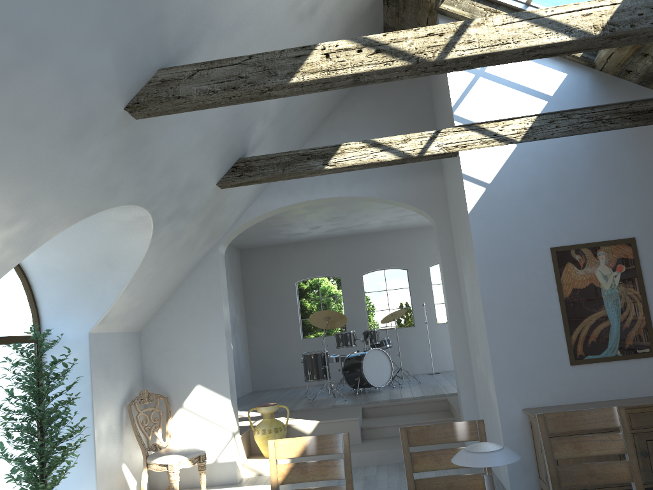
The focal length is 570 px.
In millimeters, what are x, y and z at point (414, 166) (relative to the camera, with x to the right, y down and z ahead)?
(1027, -922, 6624)

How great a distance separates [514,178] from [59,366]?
4704 millimetres

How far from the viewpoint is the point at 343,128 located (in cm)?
678

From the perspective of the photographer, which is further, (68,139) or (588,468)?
(68,139)

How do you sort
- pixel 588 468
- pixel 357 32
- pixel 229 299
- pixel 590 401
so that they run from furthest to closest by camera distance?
1. pixel 229 299
2. pixel 357 32
3. pixel 590 401
4. pixel 588 468

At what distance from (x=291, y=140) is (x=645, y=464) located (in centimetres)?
453

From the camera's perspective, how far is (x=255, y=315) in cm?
1179

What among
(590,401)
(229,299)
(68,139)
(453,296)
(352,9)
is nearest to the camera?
(68,139)

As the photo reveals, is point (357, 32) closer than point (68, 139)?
No

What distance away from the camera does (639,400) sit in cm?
471

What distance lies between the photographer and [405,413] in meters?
7.83

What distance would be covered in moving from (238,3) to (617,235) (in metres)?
3.76

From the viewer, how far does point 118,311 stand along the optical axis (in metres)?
5.74

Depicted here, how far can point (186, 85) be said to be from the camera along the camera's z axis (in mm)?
3549

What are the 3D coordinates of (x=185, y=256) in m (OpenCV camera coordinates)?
(-1.55, 0.13, 6.20)

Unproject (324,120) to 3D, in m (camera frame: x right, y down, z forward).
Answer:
(-0.03, -1.49, 6.77)

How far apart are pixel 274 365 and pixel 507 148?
7.70 metres

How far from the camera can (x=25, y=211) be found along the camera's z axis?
11.5 feet

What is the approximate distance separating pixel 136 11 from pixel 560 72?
155 inches

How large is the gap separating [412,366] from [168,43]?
9.07 metres

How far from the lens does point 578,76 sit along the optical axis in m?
5.28

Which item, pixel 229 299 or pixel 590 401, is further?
pixel 229 299

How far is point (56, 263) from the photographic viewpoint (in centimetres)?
539
